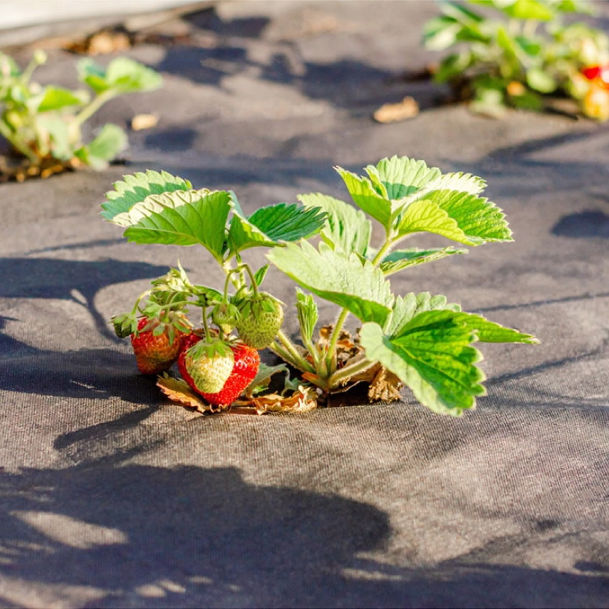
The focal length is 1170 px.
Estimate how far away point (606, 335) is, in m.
0.61
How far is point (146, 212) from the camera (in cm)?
45.9
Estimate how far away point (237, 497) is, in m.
0.46
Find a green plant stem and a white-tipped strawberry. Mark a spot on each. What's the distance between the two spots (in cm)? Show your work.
Green plant stem: at (346, 311), depth ≈ 48.9 cm
White-tipped strawberry: at (207, 365), depth ≈ 46.5 cm
Offset in the image plane ≈ 6.0 cm
Depth offset = 48.9 - 46.5 = 2.4 cm
Distance = √(offset in the image plane² + depth offset²) = √(6.0² + 2.4²) = 6.5 cm
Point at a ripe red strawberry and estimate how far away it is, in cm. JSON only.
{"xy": [209, 369], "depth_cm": 46.6}
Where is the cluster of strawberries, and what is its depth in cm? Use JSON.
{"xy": [205, 343], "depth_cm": 46.8}
